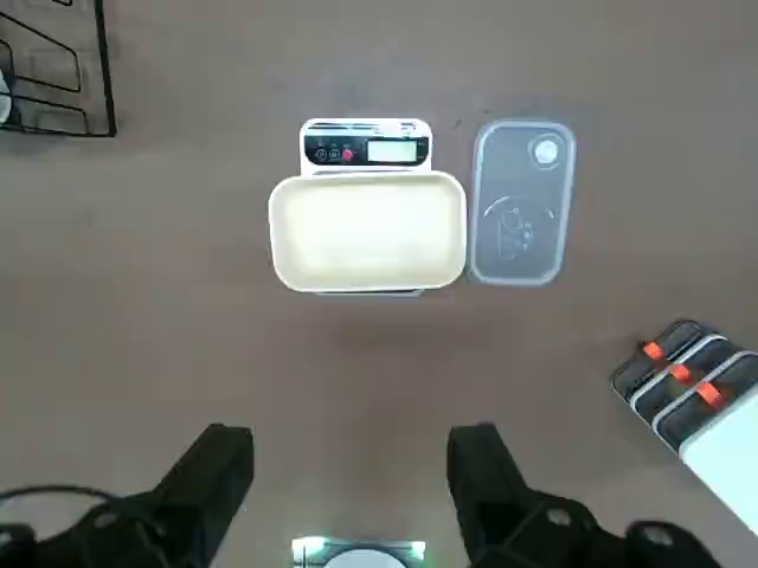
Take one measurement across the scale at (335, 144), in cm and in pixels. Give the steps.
Real size: about 14.8 cm
Edge pixels: (300, 146), (431, 146)
Size in the image = 431 - 300 = 131 px
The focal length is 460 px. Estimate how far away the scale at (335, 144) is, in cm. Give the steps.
Depth = focal length * real size / size in the image = 460 * 14.8 / 131 = 52.0 cm
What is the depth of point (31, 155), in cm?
54.2
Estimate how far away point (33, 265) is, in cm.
57.8
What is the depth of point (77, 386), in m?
0.622
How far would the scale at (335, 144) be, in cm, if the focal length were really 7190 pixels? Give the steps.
Depth = focal length * real size / size in the image = 7190 * 14.8 / 131 = 812.3 cm
